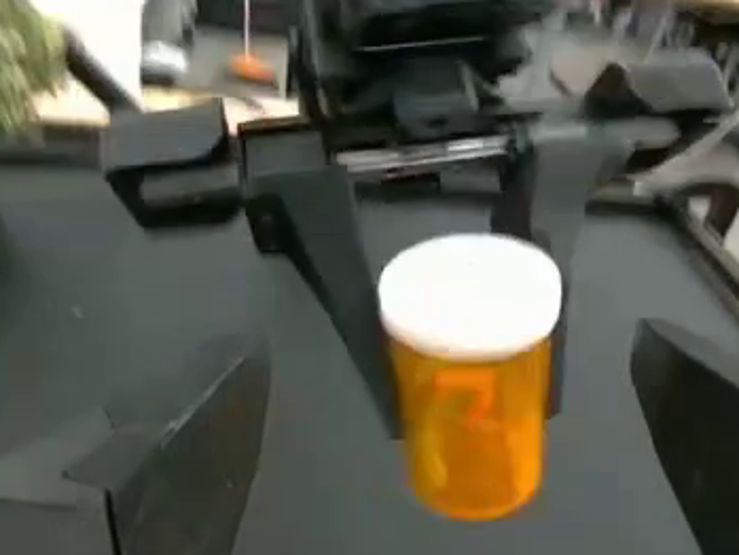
the white cap distance (gripper tips)	5.3cm
